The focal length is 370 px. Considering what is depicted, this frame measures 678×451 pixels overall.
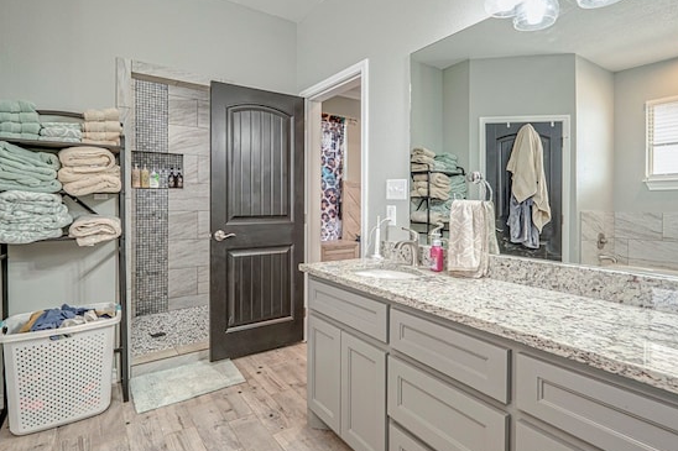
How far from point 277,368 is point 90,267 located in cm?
145

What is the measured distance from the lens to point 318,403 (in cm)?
192

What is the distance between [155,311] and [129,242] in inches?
74.0

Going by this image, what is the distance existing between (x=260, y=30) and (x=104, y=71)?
127 centimetres

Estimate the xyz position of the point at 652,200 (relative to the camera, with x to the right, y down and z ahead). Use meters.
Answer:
(1.09, -0.09, 1.30)

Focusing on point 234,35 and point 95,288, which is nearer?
point 95,288

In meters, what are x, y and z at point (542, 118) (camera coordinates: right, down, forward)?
(0.87, -0.46, 1.58)

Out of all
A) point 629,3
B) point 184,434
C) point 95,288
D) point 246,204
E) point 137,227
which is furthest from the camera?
point 137,227

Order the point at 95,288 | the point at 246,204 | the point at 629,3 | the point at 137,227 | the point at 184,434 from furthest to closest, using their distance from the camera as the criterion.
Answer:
the point at 137,227 > the point at 246,204 > the point at 95,288 > the point at 184,434 > the point at 629,3

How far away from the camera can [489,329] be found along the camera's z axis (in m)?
1.07

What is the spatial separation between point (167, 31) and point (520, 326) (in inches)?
115

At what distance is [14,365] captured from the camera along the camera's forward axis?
1888 millimetres

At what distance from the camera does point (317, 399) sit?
76.1 inches

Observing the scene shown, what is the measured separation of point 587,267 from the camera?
56.0 inches

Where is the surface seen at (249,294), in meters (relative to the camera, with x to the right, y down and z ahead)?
(-0.71, 0.54, 2.94)

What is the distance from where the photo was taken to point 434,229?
2.02 metres

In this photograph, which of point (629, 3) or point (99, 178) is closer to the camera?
point (629, 3)

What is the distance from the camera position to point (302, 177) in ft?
10.4

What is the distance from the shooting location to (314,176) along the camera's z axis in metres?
3.27

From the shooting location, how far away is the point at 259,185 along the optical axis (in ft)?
9.67

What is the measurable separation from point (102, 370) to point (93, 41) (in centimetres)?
205

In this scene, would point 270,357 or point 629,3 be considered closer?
point 629,3

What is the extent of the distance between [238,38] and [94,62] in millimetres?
1069
